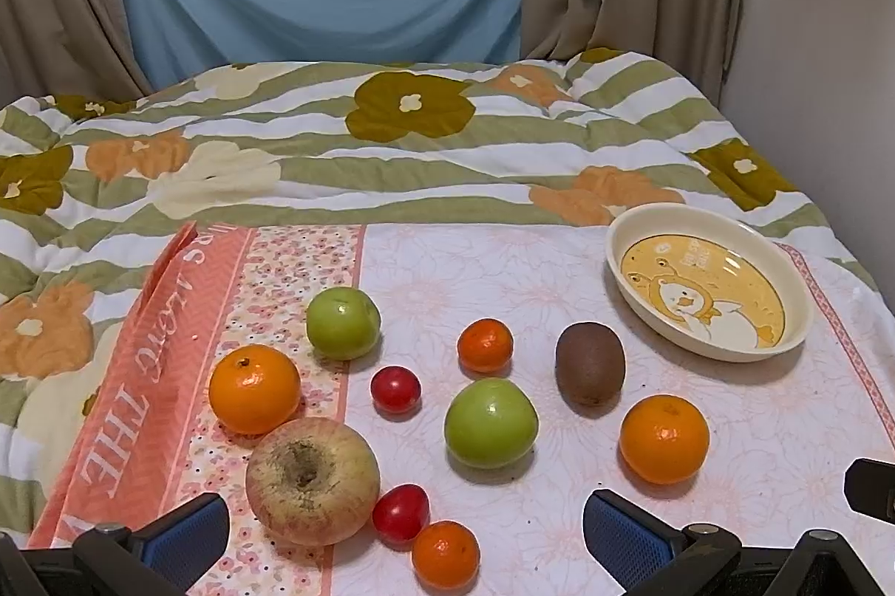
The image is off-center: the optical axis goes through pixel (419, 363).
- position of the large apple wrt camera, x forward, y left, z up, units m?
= (0.281, 0.049, -0.056)
